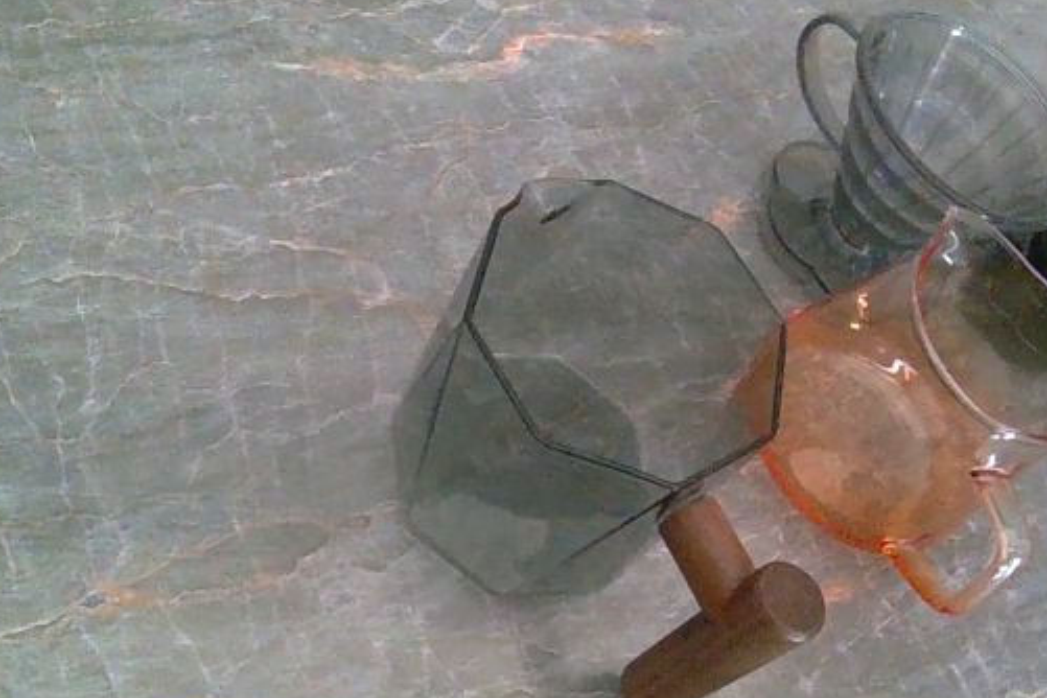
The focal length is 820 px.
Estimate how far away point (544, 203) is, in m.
0.200
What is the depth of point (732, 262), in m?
0.214
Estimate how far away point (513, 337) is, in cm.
18.3
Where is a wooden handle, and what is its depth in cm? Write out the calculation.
Pixel: (757, 613)
Endpoints: (660, 532), (739, 677)
Size in pixels = sqrt((739 - 660)^2 + (677 - 532)^2) = 165 px
Real size ≈ 4.0 cm
Distance = focal length * real size / size in pixels = 820 * 4.0 / 165 = 19.9 cm
